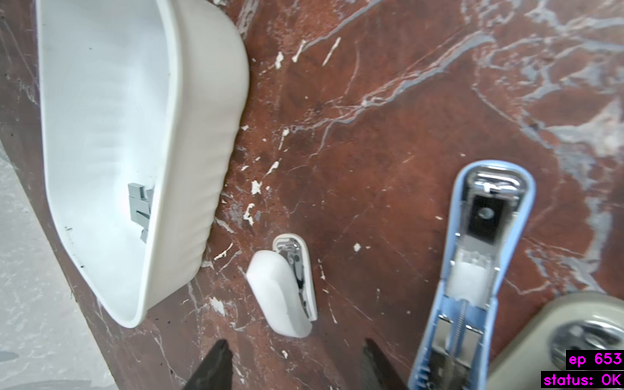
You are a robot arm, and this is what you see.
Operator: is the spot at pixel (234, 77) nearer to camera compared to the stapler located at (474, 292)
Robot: no
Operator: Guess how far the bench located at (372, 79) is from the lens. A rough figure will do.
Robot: approximately 6 inches
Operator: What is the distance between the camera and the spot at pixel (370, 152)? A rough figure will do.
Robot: approximately 6 inches
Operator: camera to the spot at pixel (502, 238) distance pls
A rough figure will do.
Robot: approximately 5 inches
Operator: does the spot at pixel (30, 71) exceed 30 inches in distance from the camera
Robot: no
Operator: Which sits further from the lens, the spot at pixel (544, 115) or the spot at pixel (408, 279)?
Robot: the spot at pixel (408, 279)
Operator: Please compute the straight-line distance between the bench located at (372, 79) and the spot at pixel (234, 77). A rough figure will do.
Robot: approximately 3 inches
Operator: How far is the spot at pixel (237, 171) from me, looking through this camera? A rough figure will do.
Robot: approximately 8 inches
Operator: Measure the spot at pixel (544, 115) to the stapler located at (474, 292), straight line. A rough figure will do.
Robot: approximately 3 inches
